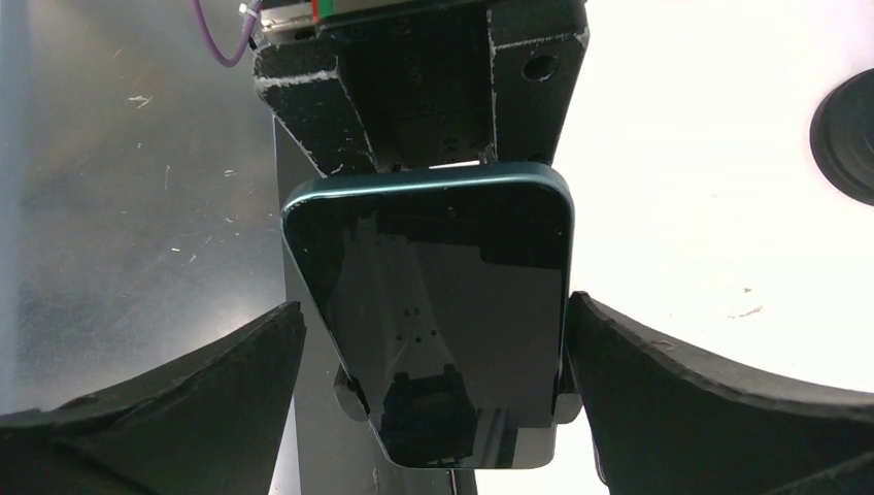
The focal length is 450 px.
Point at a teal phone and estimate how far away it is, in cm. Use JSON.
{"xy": [429, 250], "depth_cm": 11.1}
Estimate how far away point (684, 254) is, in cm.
35.6
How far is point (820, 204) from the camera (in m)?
0.345
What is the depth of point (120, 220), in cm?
45.2
